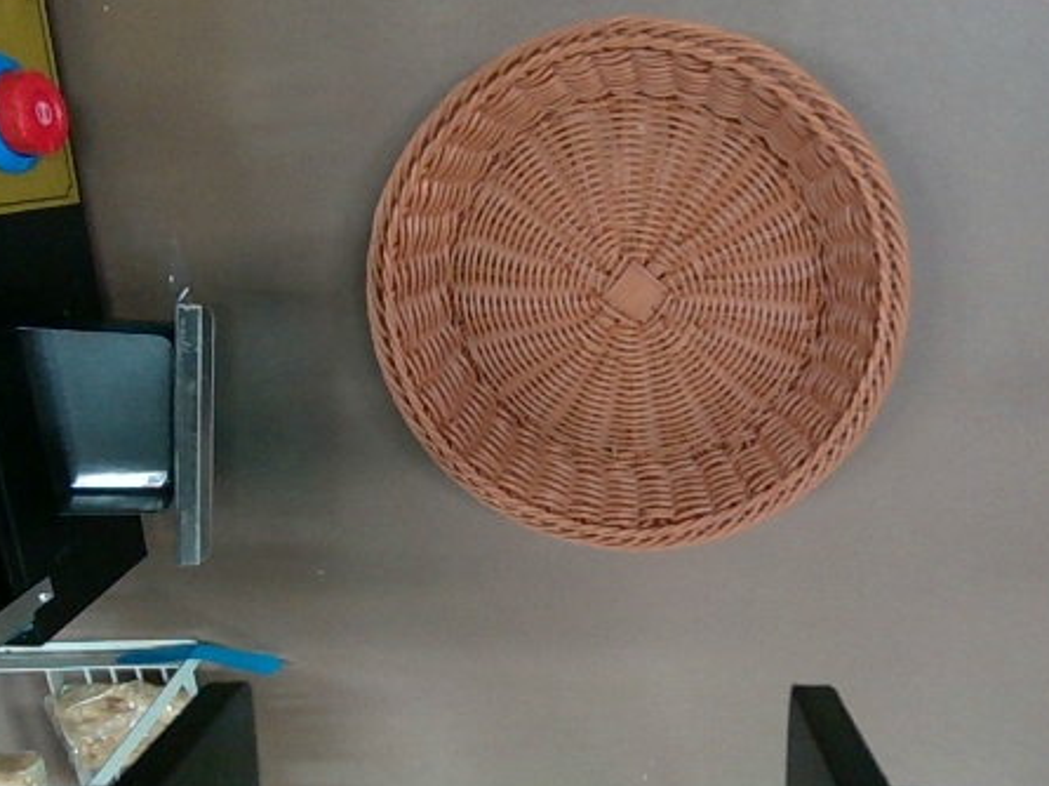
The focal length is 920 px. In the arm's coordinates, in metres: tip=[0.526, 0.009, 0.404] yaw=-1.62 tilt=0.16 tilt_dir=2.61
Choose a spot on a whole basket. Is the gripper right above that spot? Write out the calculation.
Whole basket: pixel (638, 281)
Spot straight below the gripper: (622, 292)
Error right in the image ≈ 0.009 m
Error up in the image ≈ 0.007 m
Image right, in the arm's axes = (cos(yaw), sin(yaw)) = (cos(-1.62), sin(-1.62)) = (-0.049, -0.999)
Image up, in the arm's axes = (-sin(yaw), cos(yaw)) = (0.999, -0.049)
Move = error right × image right + error up × image up = 0.009 × (-0.049, -0.999) + 0.007 × (0.999, -0.049) = (0.007, -0.009) m
New position = tip + move = (0.526, 0.009) + (0.007, -0.009) = (0.533, 0.000) m
Distance to move = √(0.007² + (-0.009)²) = 0.011 m
Lined up (within 0.02 m)? 0.011 < 0.02, so yes
